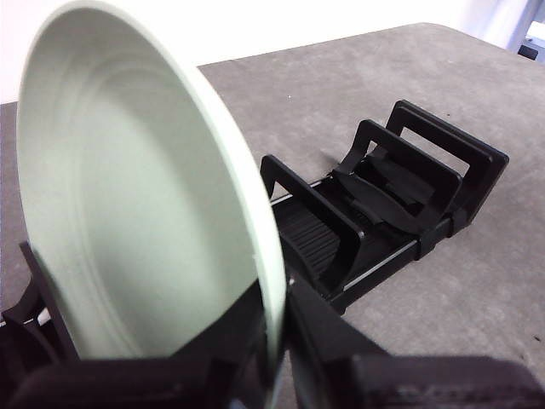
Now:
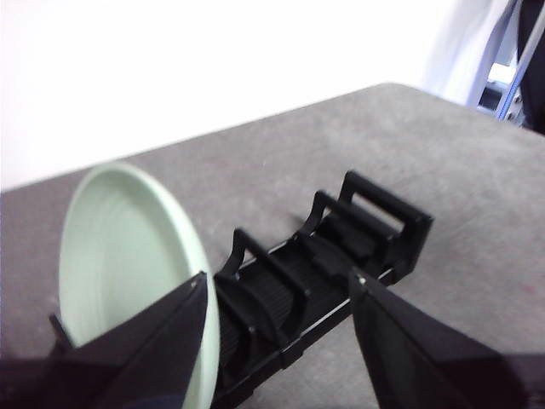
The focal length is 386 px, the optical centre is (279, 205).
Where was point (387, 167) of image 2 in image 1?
[431, 109]
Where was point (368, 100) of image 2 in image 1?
[405, 39]
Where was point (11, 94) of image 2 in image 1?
out of view
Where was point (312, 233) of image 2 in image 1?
[352, 173]
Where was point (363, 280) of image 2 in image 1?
on the gripper
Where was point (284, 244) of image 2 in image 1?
[318, 183]
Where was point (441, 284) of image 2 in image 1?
[505, 240]
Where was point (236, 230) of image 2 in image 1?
[265, 157]
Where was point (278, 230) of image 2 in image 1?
[307, 170]
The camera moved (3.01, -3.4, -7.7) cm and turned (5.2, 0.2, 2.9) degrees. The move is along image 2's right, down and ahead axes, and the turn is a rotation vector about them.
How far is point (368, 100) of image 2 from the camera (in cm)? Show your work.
In image 1: (405, 39)
Lens distortion: small
Corrected for the turn = (405, 39) rotated by (-5.2, -0.2, -2.9) degrees = (392, 73)
Shift in y = 73 − 100 = -27 px
Pixels from centre = 73 − 205 = -132 px
Depth = (focal length × move down − pixels from centre × move ahead) ÷ shift = (386 × (-3.4) − (-132) × (-7.7)) ÷ (-27) = (-1312.4 − 1016.4) ÷ (-27) = -2328.8 ÷ (-27) = 86.3 cm
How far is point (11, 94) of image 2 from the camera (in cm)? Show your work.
In image 1: out of view, so can't triangulate
Depth by eye ≈ 47.2 cm
